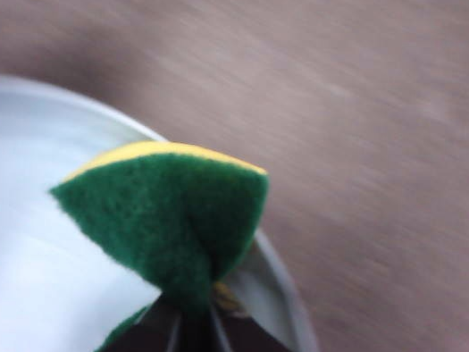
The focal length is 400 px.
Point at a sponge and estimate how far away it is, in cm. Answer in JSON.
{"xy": [172, 209], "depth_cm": 10.9}
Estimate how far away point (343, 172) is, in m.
0.285
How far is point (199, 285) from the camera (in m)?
0.112
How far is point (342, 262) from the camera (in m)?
0.264
